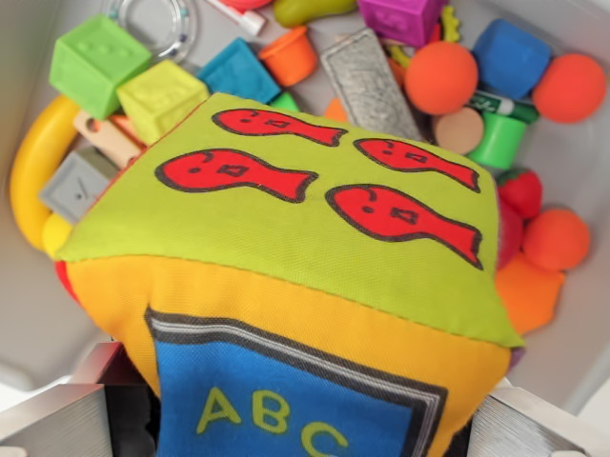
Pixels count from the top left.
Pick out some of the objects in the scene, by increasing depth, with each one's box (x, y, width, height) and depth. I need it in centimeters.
1. purple toy block: [358, 0, 88, 48]; 39.5 cm
2. orange ball: [405, 42, 73, 73]; 40.0 cm
3. green toy block: [117, 60, 93, 85]; 40.2 cm
4. green toy block: [50, 14, 102, 106]; 40.7 cm
5. gray metallic block: [321, 29, 101, 112]; 41.7 cm
6. blue toy block: [197, 38, 83, 66]; 41.8 cm
7. blue toy block: [473, 19, 79, 80]; 41.9 cm
8. orange ball: [533, 53, 73, 70]; 42.0 cm
9. gray toy block: [39, 147, 79, 77]; 42.0 cm
10. orange plastic cup: [258, 26, 59, 61]; 42.3 cm
11. clear plastic ring: [103, 0, 95, 63]; 44.4 cm
12. green toy block: [270, 92, 30, 20]; 44.5 cm
13. yellow toy banana: [10, 95, 70, 155]; 45.4 cm
14. yellow toy block: [42, 213, 30, 46]; 45.4 cm
15. orange ball: [522, 209, 68, 61]; 46.3 cm

